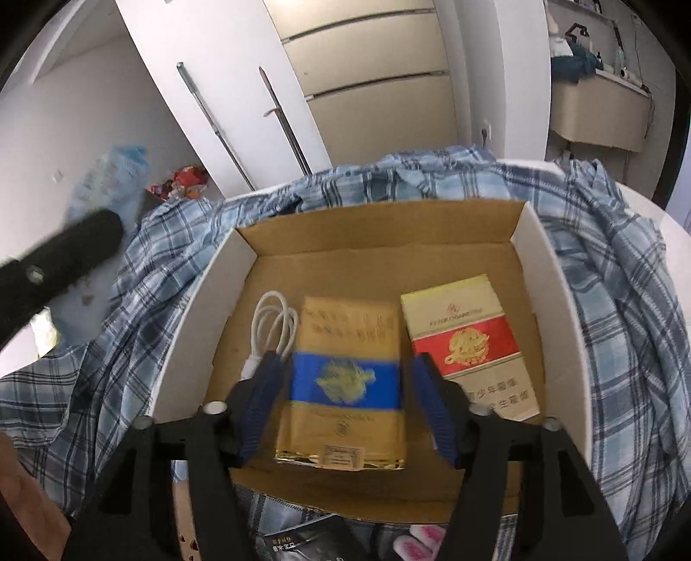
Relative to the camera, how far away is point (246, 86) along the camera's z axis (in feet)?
3.471

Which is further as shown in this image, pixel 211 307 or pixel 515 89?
pixel 515 89

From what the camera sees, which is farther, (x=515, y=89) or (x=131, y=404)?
(x=515, y=89)

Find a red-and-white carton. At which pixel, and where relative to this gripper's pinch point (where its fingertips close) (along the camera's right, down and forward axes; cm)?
(471, 345), offset (6.3, -0.7, -0.7)

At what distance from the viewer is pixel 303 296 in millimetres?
200

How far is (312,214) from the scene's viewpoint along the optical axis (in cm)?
19.6

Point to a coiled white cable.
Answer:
[274, 328]

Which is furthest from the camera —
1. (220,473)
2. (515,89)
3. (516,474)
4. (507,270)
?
(515,89)

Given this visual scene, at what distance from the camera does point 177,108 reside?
109.3 cm

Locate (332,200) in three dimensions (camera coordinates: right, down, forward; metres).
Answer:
(-0.011, -0.083, 0.244)

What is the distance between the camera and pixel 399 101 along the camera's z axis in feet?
2.449

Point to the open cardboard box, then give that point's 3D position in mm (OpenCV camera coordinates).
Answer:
(557, 276), at (116, -6, 111)

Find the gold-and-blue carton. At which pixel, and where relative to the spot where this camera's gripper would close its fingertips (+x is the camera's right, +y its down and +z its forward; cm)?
(346, 384), offset (0.0, 0.8, -1.2)

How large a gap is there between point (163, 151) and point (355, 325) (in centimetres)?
334.5

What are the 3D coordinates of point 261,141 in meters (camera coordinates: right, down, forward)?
(-0.495, -0.876, 1.359)

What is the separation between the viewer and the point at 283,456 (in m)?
0.097

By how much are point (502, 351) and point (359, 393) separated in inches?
2.96

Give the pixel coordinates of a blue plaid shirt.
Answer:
(613, 276)

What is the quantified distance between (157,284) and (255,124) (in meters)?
1.417

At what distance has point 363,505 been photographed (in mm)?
92

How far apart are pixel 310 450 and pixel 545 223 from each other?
22.6 centimetres

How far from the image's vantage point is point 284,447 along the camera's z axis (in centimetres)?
9.9
